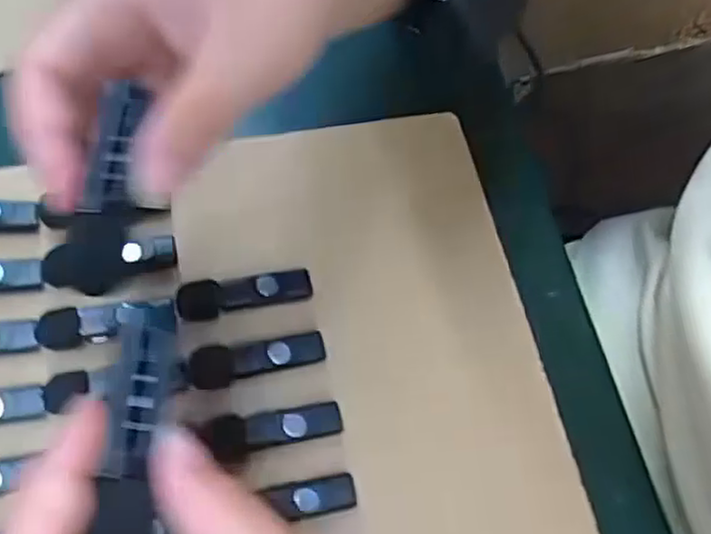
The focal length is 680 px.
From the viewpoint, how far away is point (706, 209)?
0.911ft

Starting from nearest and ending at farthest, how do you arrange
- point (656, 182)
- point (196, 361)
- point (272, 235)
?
point (196, 361) → point (272, 235) → point (656, 182)

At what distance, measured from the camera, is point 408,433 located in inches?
15.13

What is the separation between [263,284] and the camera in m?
0.32

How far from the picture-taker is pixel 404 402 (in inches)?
15.23

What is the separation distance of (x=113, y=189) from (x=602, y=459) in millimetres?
299

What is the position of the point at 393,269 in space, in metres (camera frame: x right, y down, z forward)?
(0.020, 0.001, 0.384)

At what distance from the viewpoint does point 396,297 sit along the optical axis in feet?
1.27

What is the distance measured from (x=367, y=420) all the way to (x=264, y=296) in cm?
10.6

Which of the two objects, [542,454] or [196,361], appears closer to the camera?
[196,361]

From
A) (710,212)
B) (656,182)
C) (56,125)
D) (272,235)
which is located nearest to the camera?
(56,125)

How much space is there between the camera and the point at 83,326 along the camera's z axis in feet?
1.00

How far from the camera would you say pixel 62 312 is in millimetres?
307

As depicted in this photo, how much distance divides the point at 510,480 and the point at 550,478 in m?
0.02

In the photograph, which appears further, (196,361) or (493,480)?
(493,480)

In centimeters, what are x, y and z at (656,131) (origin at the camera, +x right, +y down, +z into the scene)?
(27.8, -12.9, 68.0)

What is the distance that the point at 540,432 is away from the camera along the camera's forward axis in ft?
1.25

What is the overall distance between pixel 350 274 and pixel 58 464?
24.6 centimetres

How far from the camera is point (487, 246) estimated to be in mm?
384

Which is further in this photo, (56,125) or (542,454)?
(542,454)

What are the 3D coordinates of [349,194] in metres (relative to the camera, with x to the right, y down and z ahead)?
(-0.004, -0.039, 0.366)

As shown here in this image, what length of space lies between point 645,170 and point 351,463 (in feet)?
1.55

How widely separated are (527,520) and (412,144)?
0.20 metres
